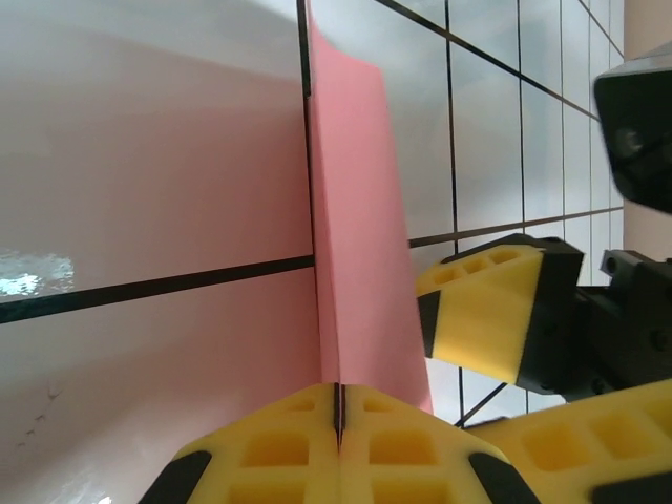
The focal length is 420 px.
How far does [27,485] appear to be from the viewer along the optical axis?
84mm

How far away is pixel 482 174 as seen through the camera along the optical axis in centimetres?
23.7

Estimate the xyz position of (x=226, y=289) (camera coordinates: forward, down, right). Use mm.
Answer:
(117, 10, -30)

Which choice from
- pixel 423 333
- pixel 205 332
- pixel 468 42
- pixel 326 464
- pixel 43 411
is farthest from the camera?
pixel 468 42

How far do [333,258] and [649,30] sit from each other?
671 mm

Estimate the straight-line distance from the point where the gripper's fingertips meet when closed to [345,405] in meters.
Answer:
0.01

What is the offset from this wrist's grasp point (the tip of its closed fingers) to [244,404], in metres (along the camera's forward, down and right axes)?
(0.028, 0.010, -0.028)

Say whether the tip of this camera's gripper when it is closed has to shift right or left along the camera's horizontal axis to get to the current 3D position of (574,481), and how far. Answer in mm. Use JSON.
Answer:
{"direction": "right", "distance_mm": 43}

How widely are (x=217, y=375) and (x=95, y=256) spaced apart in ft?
0.15

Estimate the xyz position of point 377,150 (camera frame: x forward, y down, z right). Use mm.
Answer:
(150, -37, 16)

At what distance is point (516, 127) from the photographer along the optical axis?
0.897ft

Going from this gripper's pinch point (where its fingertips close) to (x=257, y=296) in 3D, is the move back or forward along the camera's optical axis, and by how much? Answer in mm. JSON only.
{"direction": "forward", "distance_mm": 31}

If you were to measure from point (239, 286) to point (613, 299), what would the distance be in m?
0.14

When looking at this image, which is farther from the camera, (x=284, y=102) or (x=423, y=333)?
(x=423, y=333)

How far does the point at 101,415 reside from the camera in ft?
0.31

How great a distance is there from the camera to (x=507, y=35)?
0.26 m

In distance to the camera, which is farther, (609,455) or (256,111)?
(256,111)

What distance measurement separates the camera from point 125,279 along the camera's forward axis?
9.7 centimetres

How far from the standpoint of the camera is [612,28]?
49.3 cm

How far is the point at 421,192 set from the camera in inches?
7.46

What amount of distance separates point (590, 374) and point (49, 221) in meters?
0.18

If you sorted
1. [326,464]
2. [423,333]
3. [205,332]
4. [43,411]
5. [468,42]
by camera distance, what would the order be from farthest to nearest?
[468,42] → [423,333] → [205,332] → [43,411] → [326,464]

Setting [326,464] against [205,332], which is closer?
[326,464]

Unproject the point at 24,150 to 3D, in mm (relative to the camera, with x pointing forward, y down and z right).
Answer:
(82, -21, -62)

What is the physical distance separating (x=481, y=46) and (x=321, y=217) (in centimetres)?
16.8

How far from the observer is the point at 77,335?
9.0 centimetres
